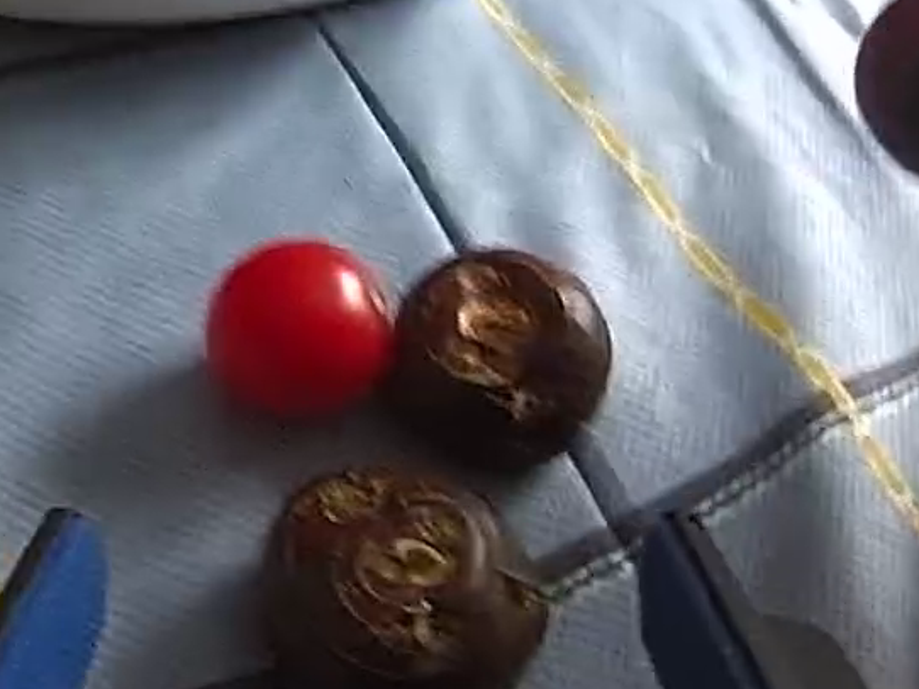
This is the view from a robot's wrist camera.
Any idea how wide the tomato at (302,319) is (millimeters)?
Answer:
31 millimetres
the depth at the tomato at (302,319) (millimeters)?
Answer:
169 millimetres
